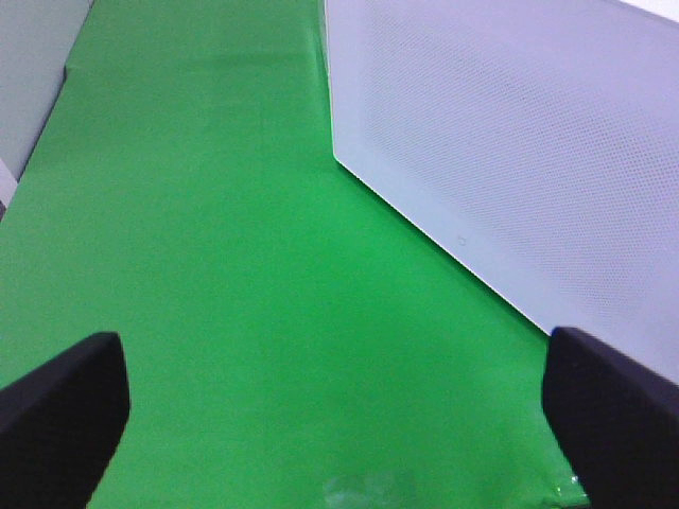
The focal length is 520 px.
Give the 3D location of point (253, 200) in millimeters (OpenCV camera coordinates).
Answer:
(-84, -30, 518)

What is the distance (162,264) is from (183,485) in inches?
7.58

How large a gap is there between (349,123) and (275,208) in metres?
0.11

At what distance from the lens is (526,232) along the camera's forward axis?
362 millimetres

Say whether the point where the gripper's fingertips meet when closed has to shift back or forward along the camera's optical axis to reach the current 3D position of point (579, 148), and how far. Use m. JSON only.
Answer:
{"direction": "forward", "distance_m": 0.174}

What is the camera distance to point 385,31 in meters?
0.38

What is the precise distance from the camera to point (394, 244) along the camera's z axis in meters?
0.47

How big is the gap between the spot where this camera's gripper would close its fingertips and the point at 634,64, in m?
0.22

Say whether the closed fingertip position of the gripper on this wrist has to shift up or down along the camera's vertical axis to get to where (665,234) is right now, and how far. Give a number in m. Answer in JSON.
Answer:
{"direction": "up", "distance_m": 0.030}

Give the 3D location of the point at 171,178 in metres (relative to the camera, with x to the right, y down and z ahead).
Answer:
(-0.173, -0.055, 0.546)

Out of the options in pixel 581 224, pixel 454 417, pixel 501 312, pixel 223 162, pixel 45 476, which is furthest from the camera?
pixel 223 162

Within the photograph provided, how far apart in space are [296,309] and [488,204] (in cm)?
17.4

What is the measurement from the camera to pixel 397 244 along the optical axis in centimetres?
47.2

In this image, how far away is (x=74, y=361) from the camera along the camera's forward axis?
100mm

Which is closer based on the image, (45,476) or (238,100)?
(45,476)

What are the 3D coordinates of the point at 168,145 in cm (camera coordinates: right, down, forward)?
(-18.7, -9.5, 58.1)

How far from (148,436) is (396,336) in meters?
0.19

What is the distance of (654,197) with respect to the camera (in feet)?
0.89

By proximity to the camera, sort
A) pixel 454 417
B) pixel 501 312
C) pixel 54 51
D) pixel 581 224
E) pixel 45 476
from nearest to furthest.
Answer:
pixel 45 476 < pixel 581 224 < pixel 454 417 < pixel 501 312 < pixel 54 51

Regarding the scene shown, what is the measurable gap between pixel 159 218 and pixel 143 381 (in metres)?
0.17

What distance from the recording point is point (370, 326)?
1.373 feet

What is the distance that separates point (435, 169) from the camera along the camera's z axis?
412mm

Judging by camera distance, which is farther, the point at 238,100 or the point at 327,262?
the point at 238,100

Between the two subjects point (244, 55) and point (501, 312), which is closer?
point (501, 312)

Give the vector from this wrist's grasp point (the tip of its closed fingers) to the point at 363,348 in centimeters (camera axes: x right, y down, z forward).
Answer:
(2.0, 5.9, 28.5)

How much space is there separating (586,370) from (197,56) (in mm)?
692

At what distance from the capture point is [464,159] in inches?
14.93
